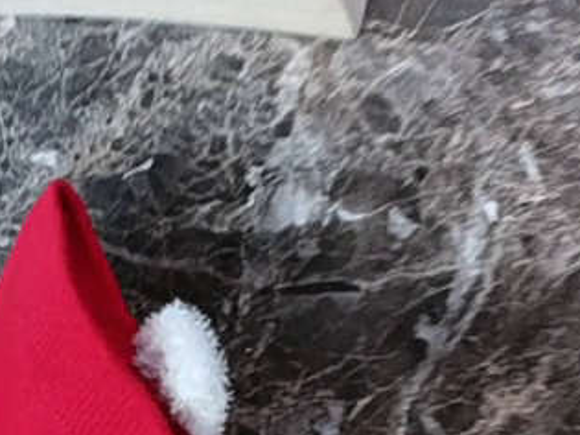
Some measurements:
Of the two, the surface at [155, 419] and the surface at [442, 164], the one nearest the camera is the surface at [155, 419].
The depth of the surface at [556, 198] is 0.12 metres.
The surface at [155, 419] and the surface at [302, 137] sit about 0.07 metres from each other.
The distance between the lens and the surface at [398, 428] is 0.12 metres.
